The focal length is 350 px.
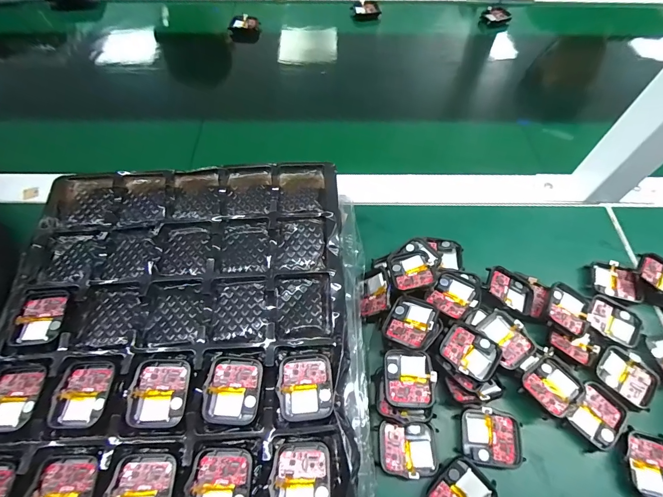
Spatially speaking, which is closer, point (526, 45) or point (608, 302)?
point (608, 302)

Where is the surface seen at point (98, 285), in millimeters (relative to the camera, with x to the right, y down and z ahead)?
(-184, 29, 275)

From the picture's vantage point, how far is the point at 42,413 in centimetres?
22.7

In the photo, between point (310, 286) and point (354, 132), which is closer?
point (310, 286)

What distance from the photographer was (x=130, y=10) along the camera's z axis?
83.3cm

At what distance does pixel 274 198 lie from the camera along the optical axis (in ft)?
1.044

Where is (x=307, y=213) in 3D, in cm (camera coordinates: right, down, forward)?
(-2.1, -3.1, 30.5)

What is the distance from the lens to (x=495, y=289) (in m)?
0.306

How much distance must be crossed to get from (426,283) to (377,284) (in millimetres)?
43

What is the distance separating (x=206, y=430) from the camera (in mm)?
227

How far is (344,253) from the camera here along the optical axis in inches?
12.55

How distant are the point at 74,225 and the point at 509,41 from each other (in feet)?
4.117

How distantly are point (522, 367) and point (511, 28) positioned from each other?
1.145 metres

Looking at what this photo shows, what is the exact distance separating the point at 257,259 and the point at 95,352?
13.1cm

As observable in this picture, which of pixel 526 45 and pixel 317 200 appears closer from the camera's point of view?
pixel 317 200

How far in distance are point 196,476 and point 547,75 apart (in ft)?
4.482

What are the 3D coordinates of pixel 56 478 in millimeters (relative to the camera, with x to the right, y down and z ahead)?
(-168, 141, 214)

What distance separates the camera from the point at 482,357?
0.276 meters

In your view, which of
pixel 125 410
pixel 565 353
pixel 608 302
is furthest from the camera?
pixel 608 302

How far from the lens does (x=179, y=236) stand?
0.989 feet

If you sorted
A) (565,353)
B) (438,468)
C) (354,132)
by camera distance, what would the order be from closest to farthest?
(438,468)
(565,353)
(354,132)

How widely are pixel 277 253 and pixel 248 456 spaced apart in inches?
5.75

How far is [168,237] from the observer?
0.981 ft
